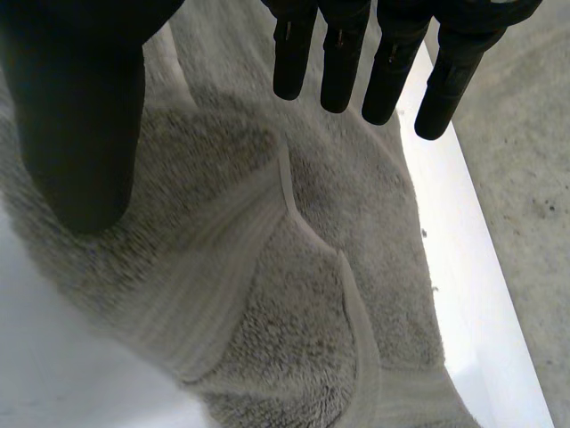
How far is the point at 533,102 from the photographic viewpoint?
45.1 centimetres

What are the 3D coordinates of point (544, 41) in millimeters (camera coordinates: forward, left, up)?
(443, -334, 216)

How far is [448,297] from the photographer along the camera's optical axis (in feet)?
1.154

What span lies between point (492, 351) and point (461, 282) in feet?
0.262

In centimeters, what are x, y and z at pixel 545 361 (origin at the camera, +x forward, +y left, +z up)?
(44.2, -33.5, -19.1)

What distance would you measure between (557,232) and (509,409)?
0.223 metres

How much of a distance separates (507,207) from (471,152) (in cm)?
9.1

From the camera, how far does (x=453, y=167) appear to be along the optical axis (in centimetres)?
47.7

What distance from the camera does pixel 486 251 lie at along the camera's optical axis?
46.2 cm

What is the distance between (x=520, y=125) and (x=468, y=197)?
115 millimetres

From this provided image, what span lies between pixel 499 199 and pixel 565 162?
8.4 centimetres

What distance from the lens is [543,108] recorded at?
44.4 cm

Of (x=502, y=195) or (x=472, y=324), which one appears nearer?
(x=472, y=324)

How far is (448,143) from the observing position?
49.0cm

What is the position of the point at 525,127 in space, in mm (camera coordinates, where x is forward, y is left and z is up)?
(458, -321, 111)

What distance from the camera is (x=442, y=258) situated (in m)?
0.374

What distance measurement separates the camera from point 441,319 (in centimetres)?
32.2

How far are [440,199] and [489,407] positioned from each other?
0.729ft

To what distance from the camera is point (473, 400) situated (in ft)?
1.011

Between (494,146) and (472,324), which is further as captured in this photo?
(494,146)
